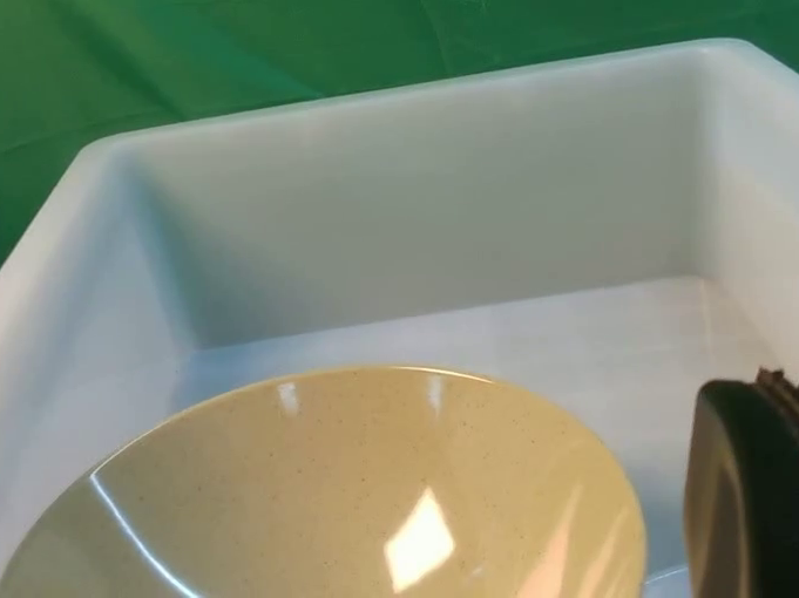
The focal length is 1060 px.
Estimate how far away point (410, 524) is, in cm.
44.1
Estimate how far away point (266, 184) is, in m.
0.667
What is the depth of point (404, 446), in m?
0.457
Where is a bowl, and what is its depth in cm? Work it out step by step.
Position in the image: (360, 482)
Endpoints: (75, 482), (628, 482)
Size in pixels = 628 - 75 = 553 px
Real size ≈ 21.3 cm
Distance = focal length × real size / size in pixels = 1060 × 21.3 / 553 = 40.8 cm
